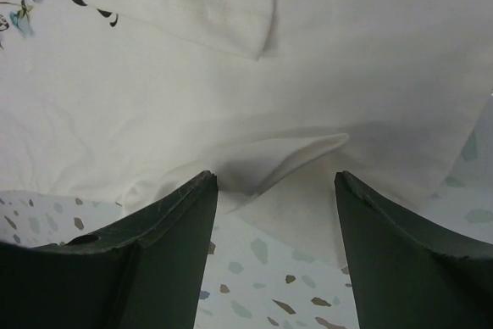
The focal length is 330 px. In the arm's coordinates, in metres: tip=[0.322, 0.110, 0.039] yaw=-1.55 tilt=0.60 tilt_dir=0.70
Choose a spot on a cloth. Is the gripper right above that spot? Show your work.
Cloth: pixel (275, 61)
Where the gripper would land: (293, 156)
Offset right in the image ≈ -0.010 m
Offset up in the image ≈ 0.046 m
Image right, in the arm's axes = (cos(yaw), sin(yaw)) = (cos(-1.55), sin(-1.55)) = (0.021, -1.000)
Image up, in the arm's axes = (-sin(yaw), cos(yaw)) = (1.000, 0.021)
Move = offset right · image right + offset up · image up = -0.010 · (0.021, -1.000) + 0.046 · (1.000, 0.021) = (0.046, 0.011) m
Goal = tip + move = (0.322, 0.110) + (0.046, 0.011) = (0.368, 0.121) m
Distance to move = √(0.046² + 0.011²) = 0.047 m
Lined up (within 0.02 m)? 0.047 ≥ 0.02, so no
